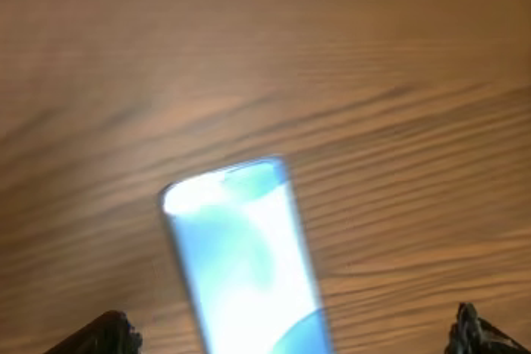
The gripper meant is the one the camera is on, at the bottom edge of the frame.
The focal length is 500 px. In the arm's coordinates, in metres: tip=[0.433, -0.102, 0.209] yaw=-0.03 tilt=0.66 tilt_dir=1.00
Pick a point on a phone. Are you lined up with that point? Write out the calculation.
Phone: at (228, 207)
Spot straight below the gripper: (161, 253)
Offset right in the image ≈ 0.036 m
Offset up in the image ≈ 0.028 m
Image right, in the arm's axes = (cos(yaw), sin(yaw)) = (cos(-0.03), sin(-0.03)) = (1.000, -0.030)
Image up, in the arm's axes = (-sin(yaw), cos(yaw)) = (0.030, 1.000)
Move = offset right × image right + offset up × image up = 0.036 × (1.000, -0.030) + 0.028 × (0.030, 1.000) = (0.037, 0.027) m
New position = tip + move = (0.433, -0.102) + (0.037, 0.027) = (0.470, -0.075) m
Length of the move = √(0.037² + 0.027²) = 0.046 m
Lined up (within 0.02 m)? 0.046 ≥ 0.02, so no
